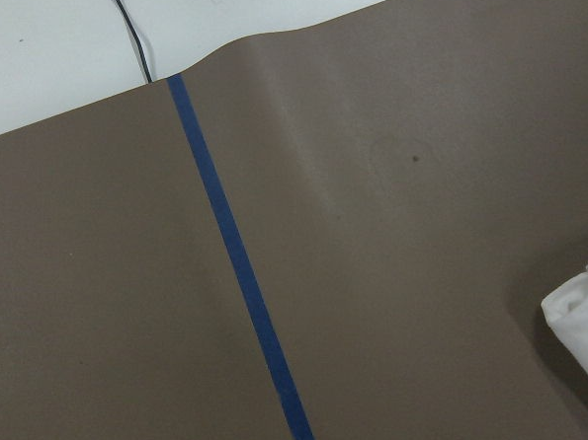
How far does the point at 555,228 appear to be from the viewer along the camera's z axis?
0.26m

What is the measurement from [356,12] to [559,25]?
13.7cm

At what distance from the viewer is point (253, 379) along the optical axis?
0.805ft

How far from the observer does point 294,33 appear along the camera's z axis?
1.030 ft

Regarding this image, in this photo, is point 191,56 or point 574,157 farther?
point 191,56

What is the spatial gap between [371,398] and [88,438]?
14.9 centimetres

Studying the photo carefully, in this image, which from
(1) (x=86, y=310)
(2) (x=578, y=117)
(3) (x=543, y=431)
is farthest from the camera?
(2) (x=578, y=117)

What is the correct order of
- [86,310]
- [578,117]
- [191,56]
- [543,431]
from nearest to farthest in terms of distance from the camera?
[543,431] < [86,310] < [578,117] < [191,56]

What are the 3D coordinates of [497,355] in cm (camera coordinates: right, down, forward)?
(10.9, 7.3, 24.4)

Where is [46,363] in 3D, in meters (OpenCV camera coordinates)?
(-0.136, 0.079, 0.252)

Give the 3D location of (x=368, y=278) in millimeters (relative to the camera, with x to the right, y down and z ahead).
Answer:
(42, 33, 259)

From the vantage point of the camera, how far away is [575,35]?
305 mm

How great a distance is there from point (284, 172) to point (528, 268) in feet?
0.50

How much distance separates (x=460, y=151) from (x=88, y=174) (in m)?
0.23

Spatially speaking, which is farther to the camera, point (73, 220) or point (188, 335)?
point (73, 220)

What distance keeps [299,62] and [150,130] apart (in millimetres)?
107

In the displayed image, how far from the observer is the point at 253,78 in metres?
0.30

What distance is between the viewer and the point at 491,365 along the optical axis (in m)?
0.24

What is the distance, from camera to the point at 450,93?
29.5 centimetres

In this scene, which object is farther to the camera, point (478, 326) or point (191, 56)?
point (191, 56)

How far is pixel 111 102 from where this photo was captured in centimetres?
30.2

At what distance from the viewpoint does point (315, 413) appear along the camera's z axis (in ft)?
0.78

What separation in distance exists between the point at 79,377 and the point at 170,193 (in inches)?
4.50
